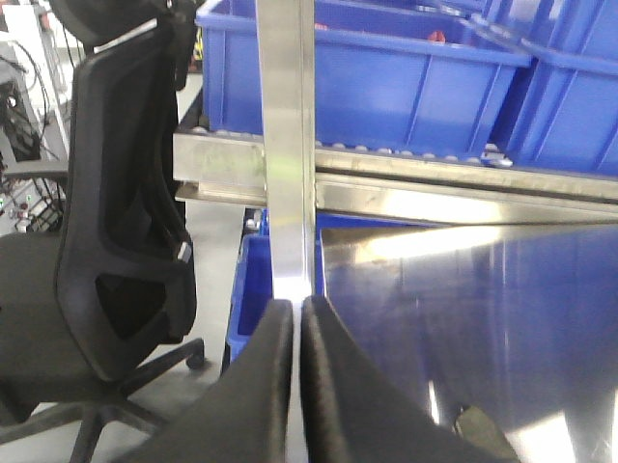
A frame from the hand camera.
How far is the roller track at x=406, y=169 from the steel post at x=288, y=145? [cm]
18.3 centimetres
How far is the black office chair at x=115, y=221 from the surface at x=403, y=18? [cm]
64.0 centimetres
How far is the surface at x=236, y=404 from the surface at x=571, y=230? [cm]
70.0 centimetres
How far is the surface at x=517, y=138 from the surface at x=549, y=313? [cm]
30.7 centimetres
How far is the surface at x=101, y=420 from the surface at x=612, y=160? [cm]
119.4 centimetres
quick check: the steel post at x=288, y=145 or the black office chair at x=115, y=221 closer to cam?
the steel post
